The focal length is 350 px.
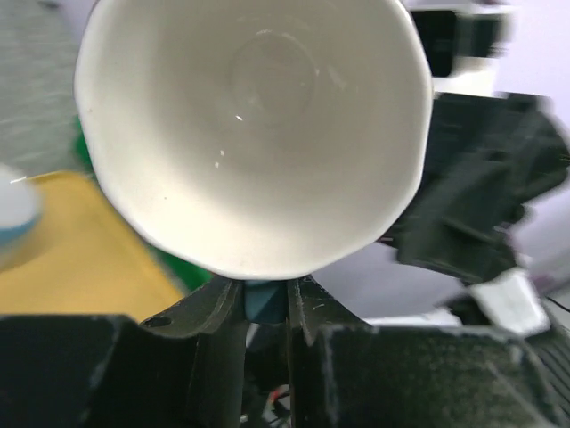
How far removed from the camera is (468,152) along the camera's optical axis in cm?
18.1

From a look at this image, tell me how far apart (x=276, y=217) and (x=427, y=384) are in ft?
0.257

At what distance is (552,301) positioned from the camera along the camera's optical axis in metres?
0.620

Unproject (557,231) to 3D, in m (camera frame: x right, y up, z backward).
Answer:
(0.526, -0.029, -0.661)

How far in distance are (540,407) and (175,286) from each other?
0.535m

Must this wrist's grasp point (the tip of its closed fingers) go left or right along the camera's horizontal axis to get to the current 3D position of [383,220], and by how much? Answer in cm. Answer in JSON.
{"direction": "right", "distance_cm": 3.3}

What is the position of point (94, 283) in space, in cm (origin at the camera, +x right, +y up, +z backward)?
(-23.8, -8.5, -43.6)

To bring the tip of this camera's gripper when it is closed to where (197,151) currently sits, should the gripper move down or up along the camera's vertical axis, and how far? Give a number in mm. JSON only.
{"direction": "up", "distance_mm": 38}

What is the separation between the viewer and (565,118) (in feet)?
1.909

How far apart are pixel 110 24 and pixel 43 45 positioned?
70.1 centimetres

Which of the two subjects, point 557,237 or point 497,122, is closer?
point 497,122

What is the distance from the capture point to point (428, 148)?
201 mm

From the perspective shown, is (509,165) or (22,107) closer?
(509,165)

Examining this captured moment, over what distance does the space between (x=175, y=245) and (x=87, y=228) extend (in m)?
0.444

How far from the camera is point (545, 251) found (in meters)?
0.680

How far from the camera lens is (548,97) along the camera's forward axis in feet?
1.888

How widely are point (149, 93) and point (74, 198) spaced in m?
0.462

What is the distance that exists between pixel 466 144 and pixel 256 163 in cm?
13.4

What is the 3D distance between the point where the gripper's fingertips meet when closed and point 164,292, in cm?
40.5

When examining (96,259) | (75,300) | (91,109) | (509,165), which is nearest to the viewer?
(91,109)

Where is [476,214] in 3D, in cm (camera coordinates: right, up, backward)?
(10.1, 0.1, -18.2)

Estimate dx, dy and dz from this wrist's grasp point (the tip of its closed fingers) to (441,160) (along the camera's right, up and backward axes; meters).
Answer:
(0.094, 0.048, -0.044)

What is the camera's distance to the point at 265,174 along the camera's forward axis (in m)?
0.111

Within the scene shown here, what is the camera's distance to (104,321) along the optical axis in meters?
0.035

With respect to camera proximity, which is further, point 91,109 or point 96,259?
point 96,259

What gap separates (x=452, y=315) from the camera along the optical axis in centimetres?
51.2

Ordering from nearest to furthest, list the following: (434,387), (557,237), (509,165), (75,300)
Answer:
(434,387), (509,165), (75,300), (557,237)
